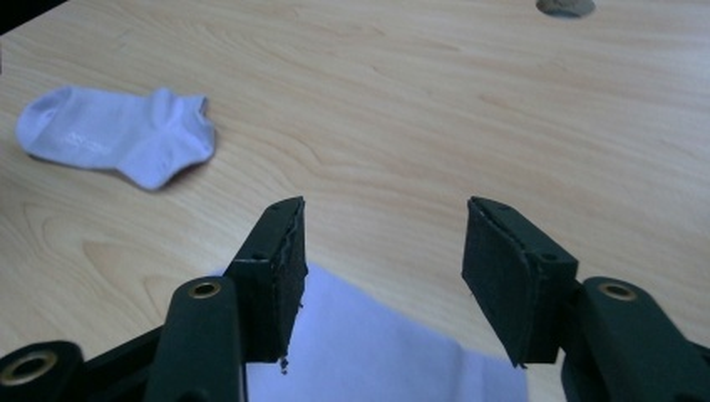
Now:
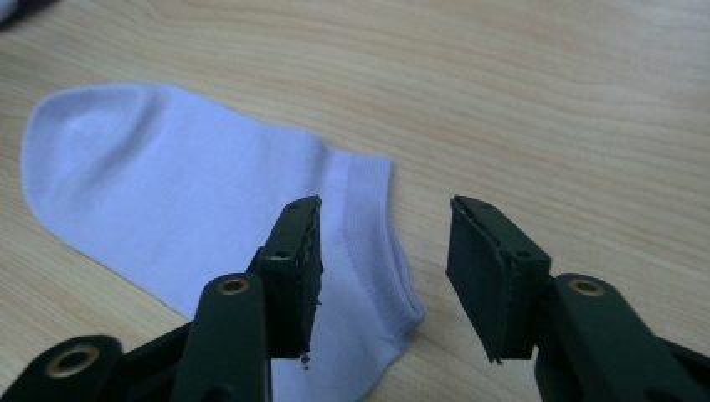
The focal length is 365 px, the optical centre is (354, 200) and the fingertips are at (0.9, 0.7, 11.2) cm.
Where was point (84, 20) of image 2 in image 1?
[227, 185]
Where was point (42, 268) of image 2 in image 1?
out of view
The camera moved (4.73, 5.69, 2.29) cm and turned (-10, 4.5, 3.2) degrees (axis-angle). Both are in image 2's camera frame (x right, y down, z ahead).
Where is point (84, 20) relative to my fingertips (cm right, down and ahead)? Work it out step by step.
In image 1: (227, 185)
Lens distortion: small
With the camera's turn undone = (227, 185) rotated by (10, -4.5, -3.2) degrees = (188, 127)
Shift in y = 127 - 20 = 107 px
Pixels from centre = 127 - 200 = -73 px
Depth = (focal length * move down - pixels from centre * move ahead) / shift = (365 * 5.69 - (-73) * 2.29) / 107 = (2076.85 - (-167.17)) / 107 = 2244.02 / 107 = 21.0 cm
Right of the camera ≈ -15.7 cm
Down from the camera ≈ -10.4 cm
Offset = (right, down, depth) - fingertips = (-15.7, -10.4, 21.0) - (0.9, 0.7, 11.2) = (-16.6, -11.1, 9.8) cm
Between the fingers? no
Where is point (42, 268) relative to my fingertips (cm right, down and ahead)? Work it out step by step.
In image 1: out of view, so can't triangulate
Estimated depth ≈ 13.9 cm
Right of the camera = (x - centre x) * depth / focal length = (42 - 354) * 13.9 / 365 = -11.9 cm
Down from the camera = (y - centre y) * depth / focal length = (268 - 200) * 13.9 / 365 = 2.6 cm
Offset = (right, down, depth) - fingertips = (-11.9, 2.6, 13.9) - (0.9, 0.7, 11.2) = (-12.8, 1.9, 2.7) cm
Between the fingers? no
